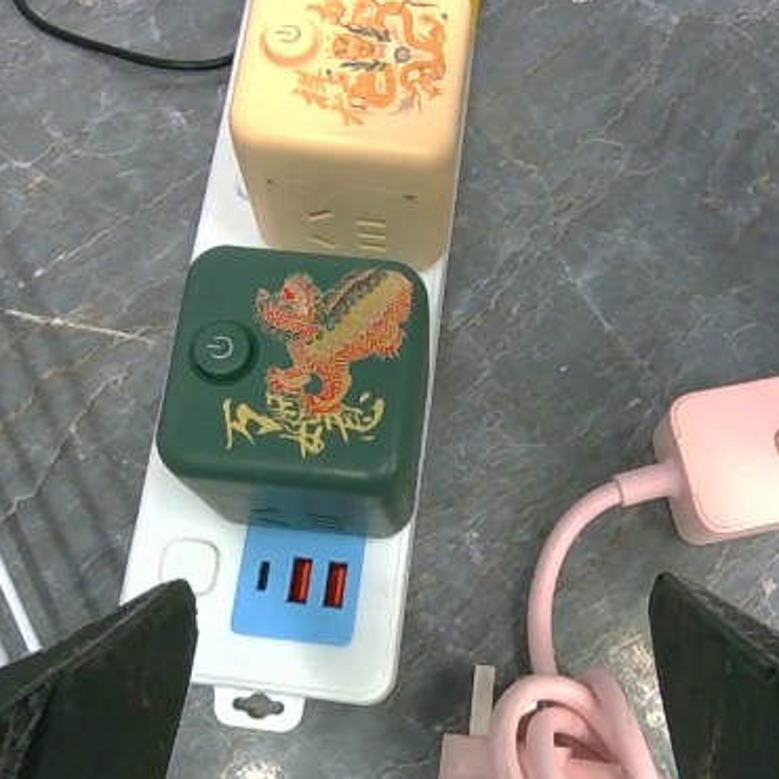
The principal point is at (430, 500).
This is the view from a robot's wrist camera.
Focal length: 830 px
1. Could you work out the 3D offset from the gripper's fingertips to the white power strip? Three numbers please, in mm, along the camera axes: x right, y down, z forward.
(-66, -7, 82)
